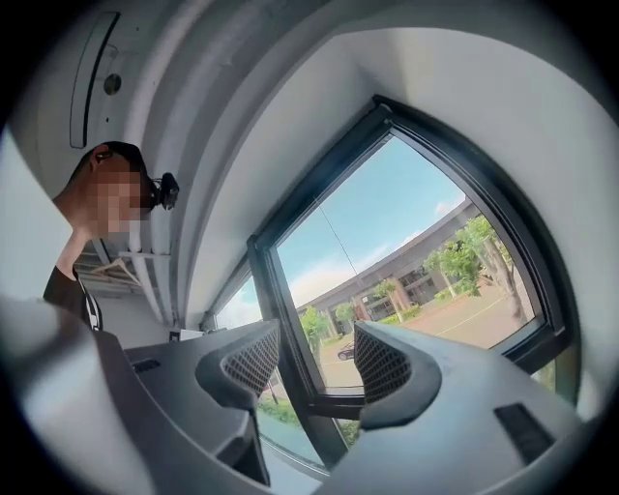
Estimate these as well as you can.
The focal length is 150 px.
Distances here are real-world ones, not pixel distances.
the spot at pixel column 225, row 337 ↔ the spot at pixel column 302, row 373 distance ... 0.572 meters
distant one of the spot at pixel column 302, row 373, the spot at pixel column 418, row 135 ... the spot at pixel column 302, row 373
the spot at pixel column 335, row 356 distance from viewpoint ... 0.466 meters
the spot at pixel column 299, row 166 camera distance ... 0.500 meters
the spot at pixel column 286, row 115 distance to camera ... 0.337 meters
